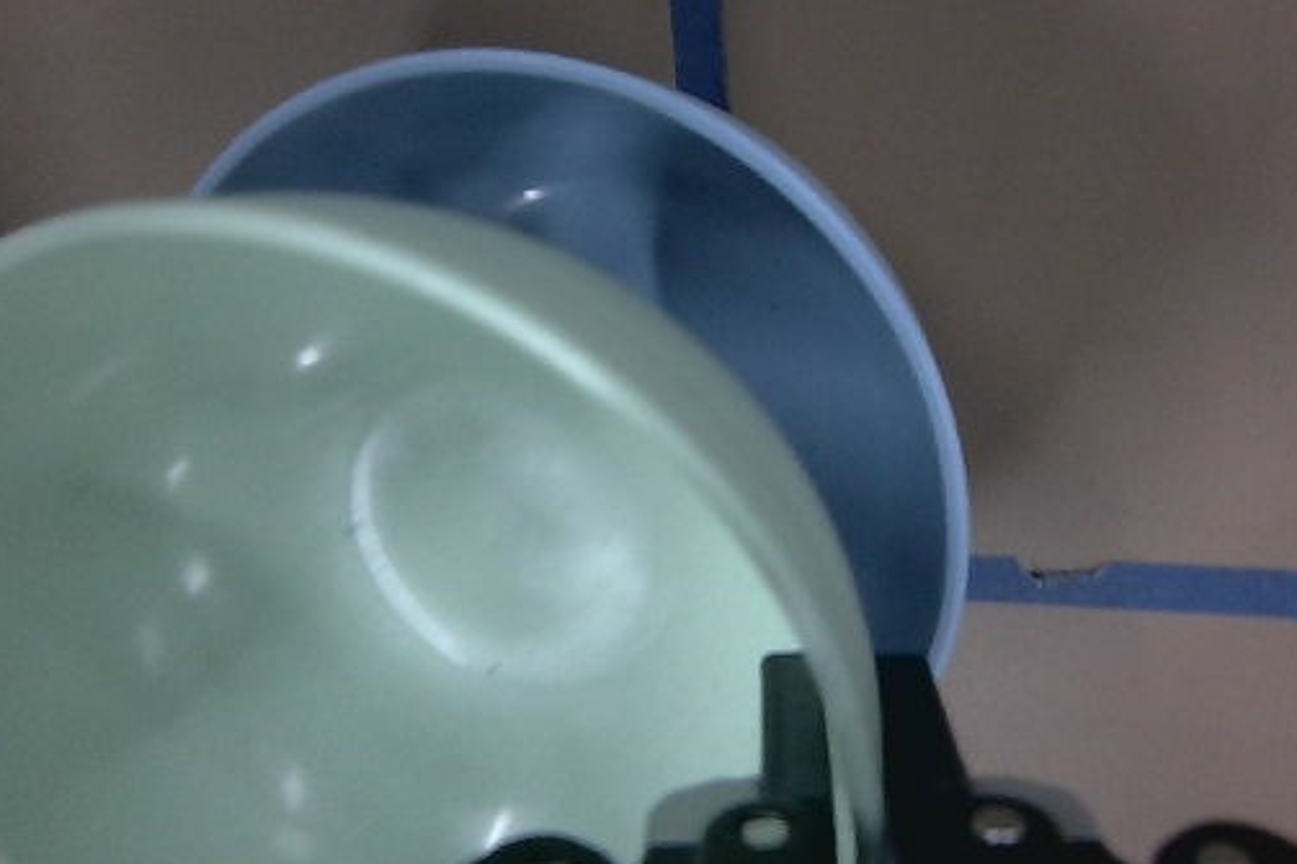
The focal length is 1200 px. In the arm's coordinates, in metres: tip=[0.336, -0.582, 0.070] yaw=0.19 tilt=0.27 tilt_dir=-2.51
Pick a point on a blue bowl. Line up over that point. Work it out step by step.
Blue bowl: at (792, 287)
Going straight down, the gripper lands at: (910, 512)
Error right in the picture: about -0.021 m
Error up in the picture: about 0.046 m
Picture right, in the arm's axes = (cos(yaw), sin(yaw)) = (cos(0.19), sin(0.19)) = (0.982, 0.189)
Picture up, in the arm's axes = (-sin(yaw), cos(yaw)) = (-0.189, 0.982)
Move = error right * picture right + error up * picture up = -0.021 * (0.982, 0.189) + 0.046 * (-0.189, 0.982) = (-0.029, 0.041) m
Target = tip + move = (0.336, -0.582) + (-0.029, 0.041) = (0.307, -0.541) m
Distance to move = sqrt((-0.029)^2 + 0.041^2) = 0.050 m
Lined up before the move (within 0.02 m)? 0.050 >= 0.02, so no
